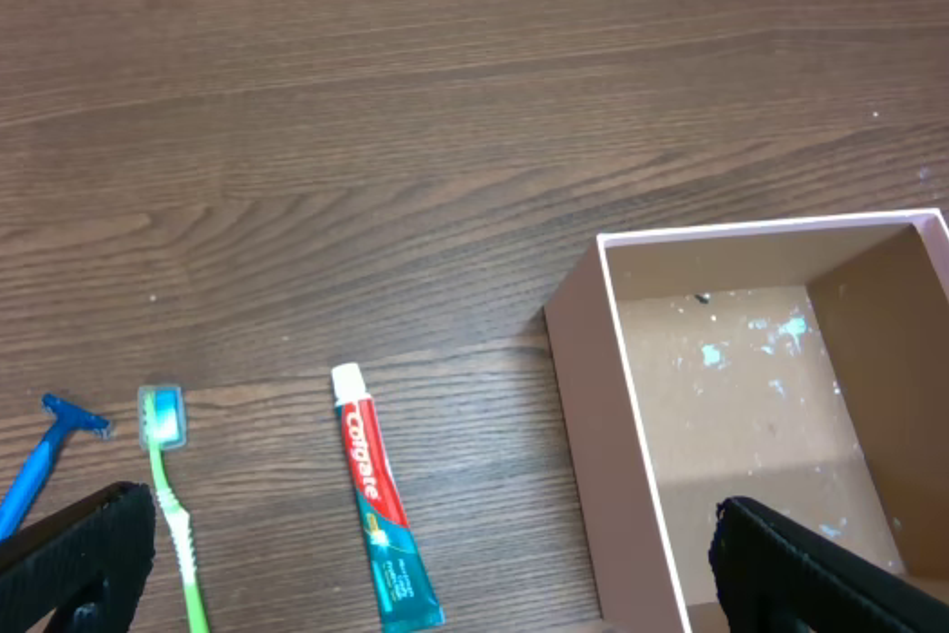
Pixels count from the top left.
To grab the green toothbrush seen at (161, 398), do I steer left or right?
left
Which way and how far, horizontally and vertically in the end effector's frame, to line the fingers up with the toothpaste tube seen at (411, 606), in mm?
left by 9mm, down by 199mm
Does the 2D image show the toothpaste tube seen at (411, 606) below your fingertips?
yes
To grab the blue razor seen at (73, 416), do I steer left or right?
left
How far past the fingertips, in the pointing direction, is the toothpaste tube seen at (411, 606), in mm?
133mm
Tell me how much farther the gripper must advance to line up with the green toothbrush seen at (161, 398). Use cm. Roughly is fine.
20cm
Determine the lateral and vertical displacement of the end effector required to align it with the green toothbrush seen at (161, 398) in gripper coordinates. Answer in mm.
left by 151mm, down by 118mm
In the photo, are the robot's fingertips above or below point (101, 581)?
above
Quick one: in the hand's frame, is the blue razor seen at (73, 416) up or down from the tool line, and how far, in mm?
down by 124mm
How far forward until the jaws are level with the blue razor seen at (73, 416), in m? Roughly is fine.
0.19m
